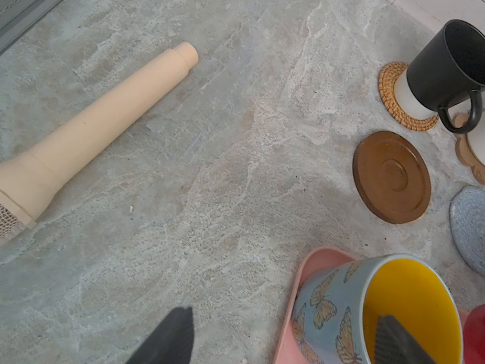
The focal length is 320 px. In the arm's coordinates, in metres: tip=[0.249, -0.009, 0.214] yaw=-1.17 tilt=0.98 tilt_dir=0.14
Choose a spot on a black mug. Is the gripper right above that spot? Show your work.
Black mug: pixel (450, 64)
Going straight down, the gripper lands at: (186, 317)
Error right in the picture ≈ 0.248 m
Error up in the picture ≈ 0.237 m
Picture right, in the arm's axes = (cos(yaw), sin(yaw)) = (cos(-1.17), sin(-1.17)) = (0.390, -0.921)
Picture up, in the arm's axes = (-sin(yaw), cos(yaw)) = (0.921, 0.390)
Move = error right × picture right + error up × picture up = 0.248 × (0.390, -0.921) + 0.237 × (0.921, 0.390) = (0.315, -0.136) m
Target = tip + move = (0.249, -0.009) + (0.315, -0.136) = (0.564, -0.145) m
Length of the move = √(0.315² + (-0.136)²) = 0.343 m
Lined up (within 0.02 m)? 0.343 ≥ 0.02, so no
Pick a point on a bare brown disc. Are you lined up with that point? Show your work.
Bare brown disc: pixel (391, 177)
Going straight down, the gripper lands at: (186, 317)
Error right in the picture ≈ 0.226 m
Error up in the picture ≈ 0.142 m
Picture right, in the arm's axes = (cos(yaw), sin(yaw)) = (cos(-1.17), sin(-1.17)) = (0.390, -0.921)
Picture up, in the arm's axes = (-sin(yaw), cos(yaw)) = (0.921, 0.390)
Move = error right × picture right + error up × picture up = 0.226 × (0.390, -0.921) + 0.142 × (0.921, 0.390) = (0.219, -0.153) m
Target = tip + move = (0.249, -0.009) + (0.219, -0.153) = (0.468, -0.162) m
Length of the move = √(0.219² + (-0.153)²) = 0.267 m
Lined up (within 0.02 m)? 0.267 ≥ 0.02, so no
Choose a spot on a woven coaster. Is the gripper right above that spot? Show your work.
Woven coaster: pixel (389, 93)
Going straight down, the gripper lands at: (186, 317)
Error right in the picture ≈ 0.243 m
Error up in the picture ≈ 0.261 m
Picture right, in the arm's axes = (cos(yaw), sin(yaw)) = (cos(-1.17), sin(-1.17)) = (0.390, -0.921)
Picture up, in the arm's axes = (-sin(yaw), cos(yaw)) = (0.921, 0.390)
Move = error right × picture right + error up × picture up = 0.243 × (0.390, -0.921) + 0.261 × (0.921, 0.390) = (0.335, -0.122) m
Target = tip + move = (0.249, -0.009) + (0.335, -0.122) = (0.584, -0.131) m
Length of the move = √(0.335² + (-0.122)²) = 0.357 m
Lined up (within 0.02 m)? 0.357 ≥ 0.02, so no
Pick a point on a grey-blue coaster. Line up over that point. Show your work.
Grey-blue coaster: pixel (482, 232)
Going straight down, the gripper lands at: (186, 317)
Error right in the picture ≈ 0.366 m
Error up in the picture ≈ 0.089 m
Picture right, in the arm's axes = (cos(yaw), sin(yaw)) = (cos(-1.17), sin(-1.17)) = (0.390, -0.921)
Picture up, in the arm's axes = (-sin(yaw), cos(yaw)) = (0.921, 0.390)
Move = error right × picture right + error up × picture up = 0.366 × (0.390, -0.921) + 0.089 × (0.921, 0.390) = (0.225, -0.302) m
Target = tip + move = (0.249, -0.009) + (0.225, -0.302) = (0.474, -0.311) m
Length of the move = √(0.225² + (-0.302)²) = 0.377 m
Lined up already (within 0.02 m)? 0.377 ≥ 0.02, so no
